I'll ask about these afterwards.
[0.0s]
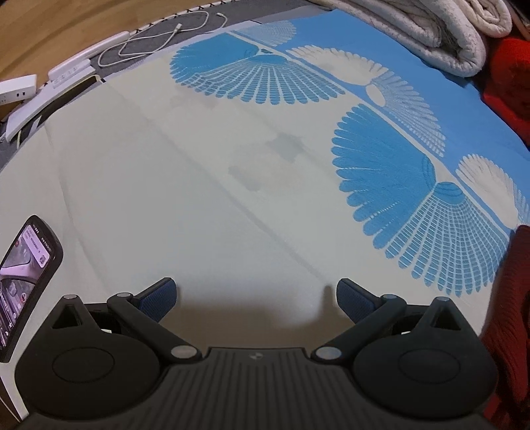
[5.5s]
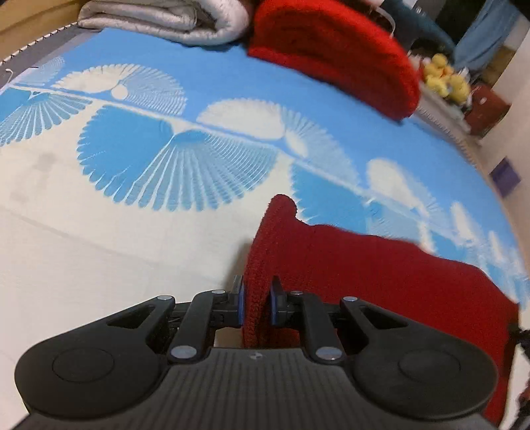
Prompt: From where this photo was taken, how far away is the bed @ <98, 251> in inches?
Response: 7.3 inches

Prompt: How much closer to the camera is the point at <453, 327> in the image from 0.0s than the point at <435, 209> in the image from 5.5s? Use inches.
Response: 15.1 inches

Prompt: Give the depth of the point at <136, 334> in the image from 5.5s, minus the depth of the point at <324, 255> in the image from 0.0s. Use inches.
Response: -4.8 inches

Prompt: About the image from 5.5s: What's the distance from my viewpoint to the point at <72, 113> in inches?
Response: 10.1 inches

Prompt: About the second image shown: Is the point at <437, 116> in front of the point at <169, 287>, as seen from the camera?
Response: No

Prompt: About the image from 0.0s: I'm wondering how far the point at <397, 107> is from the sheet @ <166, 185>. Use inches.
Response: 12.2 inches

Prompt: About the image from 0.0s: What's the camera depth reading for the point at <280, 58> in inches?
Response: 12.2 inches

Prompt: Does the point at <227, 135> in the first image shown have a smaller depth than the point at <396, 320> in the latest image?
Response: No

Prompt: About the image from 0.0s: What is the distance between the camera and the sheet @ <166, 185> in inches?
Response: 8.2 inches

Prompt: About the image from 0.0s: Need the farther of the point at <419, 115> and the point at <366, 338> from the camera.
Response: The point at <419, 115>

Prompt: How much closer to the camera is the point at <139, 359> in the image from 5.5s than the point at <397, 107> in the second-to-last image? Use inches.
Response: 8.8 inches

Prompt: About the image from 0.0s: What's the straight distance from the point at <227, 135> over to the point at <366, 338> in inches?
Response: 8.6 inches

